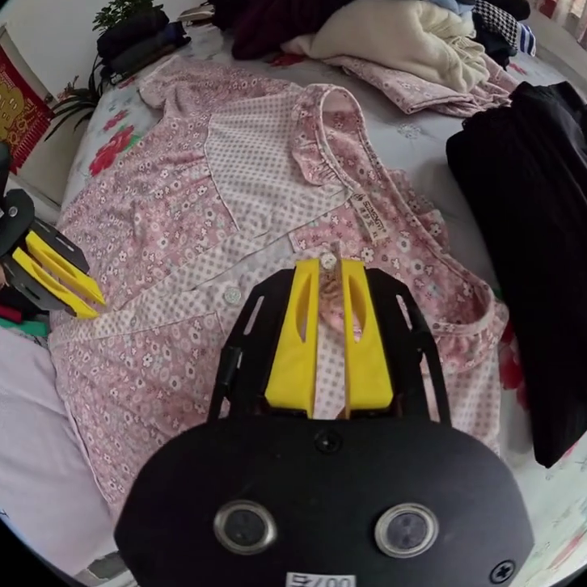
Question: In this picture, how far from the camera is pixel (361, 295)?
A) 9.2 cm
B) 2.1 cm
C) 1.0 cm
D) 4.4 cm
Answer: A

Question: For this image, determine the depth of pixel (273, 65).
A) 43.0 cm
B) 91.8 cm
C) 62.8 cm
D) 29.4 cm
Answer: D

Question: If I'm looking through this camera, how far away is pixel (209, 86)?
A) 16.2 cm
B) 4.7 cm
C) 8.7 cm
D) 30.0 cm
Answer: D

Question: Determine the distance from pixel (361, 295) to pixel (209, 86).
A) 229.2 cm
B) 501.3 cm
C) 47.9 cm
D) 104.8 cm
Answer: C

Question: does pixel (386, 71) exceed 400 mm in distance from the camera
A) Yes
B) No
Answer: B

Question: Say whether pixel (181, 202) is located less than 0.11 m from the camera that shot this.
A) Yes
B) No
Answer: B

